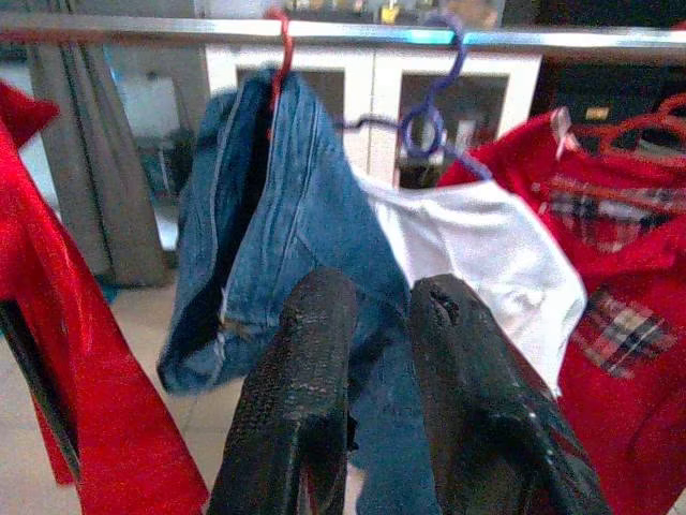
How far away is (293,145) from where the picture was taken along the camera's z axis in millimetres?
315

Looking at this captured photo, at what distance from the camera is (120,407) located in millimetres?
363

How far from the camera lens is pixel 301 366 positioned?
65 millimetres

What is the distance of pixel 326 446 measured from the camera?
60 mm

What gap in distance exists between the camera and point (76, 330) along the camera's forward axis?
0.33 metres

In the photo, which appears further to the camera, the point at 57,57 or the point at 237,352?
the point at 57,57

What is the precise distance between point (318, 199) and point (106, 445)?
0.938 feet

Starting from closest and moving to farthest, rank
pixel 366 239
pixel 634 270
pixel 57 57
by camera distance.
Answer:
pixel 366 239 → pixel 634 270 → pixel 57 57

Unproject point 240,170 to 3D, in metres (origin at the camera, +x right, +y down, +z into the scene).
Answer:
(-0.089, -0.073, 0.363)

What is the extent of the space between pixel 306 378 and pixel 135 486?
0.42 metres

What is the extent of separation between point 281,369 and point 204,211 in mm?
335

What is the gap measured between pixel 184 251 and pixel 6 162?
143 mm

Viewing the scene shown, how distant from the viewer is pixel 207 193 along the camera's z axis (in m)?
0.38

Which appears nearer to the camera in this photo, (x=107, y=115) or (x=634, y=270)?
(x=634, y=270)

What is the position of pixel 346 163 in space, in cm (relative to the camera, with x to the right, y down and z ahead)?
(0.0, -6.8, 31.2)

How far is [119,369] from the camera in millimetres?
353

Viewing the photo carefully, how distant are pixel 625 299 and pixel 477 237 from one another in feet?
0.71

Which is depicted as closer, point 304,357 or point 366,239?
point 304,357

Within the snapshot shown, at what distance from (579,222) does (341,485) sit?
487 millimetres

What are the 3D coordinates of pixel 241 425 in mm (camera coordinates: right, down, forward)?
(-15, 24, 63)

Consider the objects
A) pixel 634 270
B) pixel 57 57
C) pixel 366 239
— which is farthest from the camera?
pixel 57 57

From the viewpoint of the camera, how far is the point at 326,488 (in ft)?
0.21

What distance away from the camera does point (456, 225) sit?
0.39m
